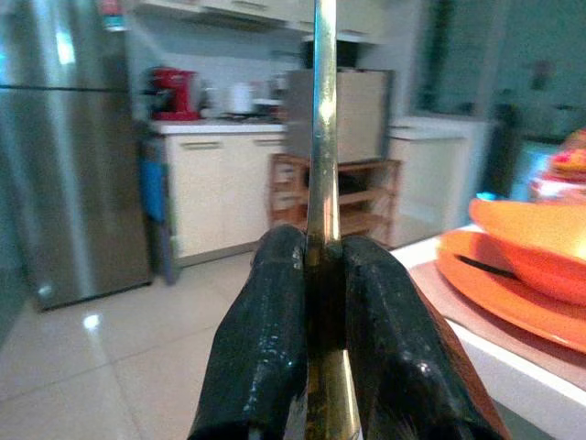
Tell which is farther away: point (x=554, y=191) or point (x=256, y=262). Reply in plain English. It would be point (x=554, y=191).
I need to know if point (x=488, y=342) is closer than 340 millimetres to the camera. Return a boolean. true
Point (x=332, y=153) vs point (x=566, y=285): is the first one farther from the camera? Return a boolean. false
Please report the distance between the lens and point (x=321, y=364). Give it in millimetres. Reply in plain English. 81 millimetres, roughly.
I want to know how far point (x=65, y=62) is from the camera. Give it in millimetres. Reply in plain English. Roughly 1240 millimetres from the viewpoint.
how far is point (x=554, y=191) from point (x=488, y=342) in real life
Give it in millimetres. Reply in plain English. Around 325 millimetres.
